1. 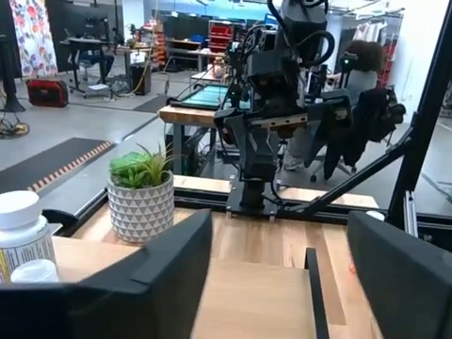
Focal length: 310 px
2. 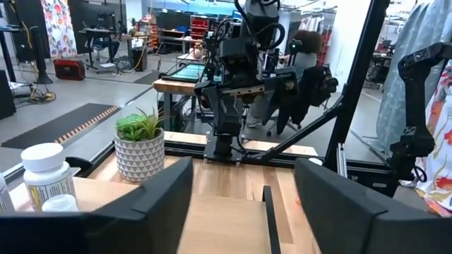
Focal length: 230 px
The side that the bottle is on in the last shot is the left.
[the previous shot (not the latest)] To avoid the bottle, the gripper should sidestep right.
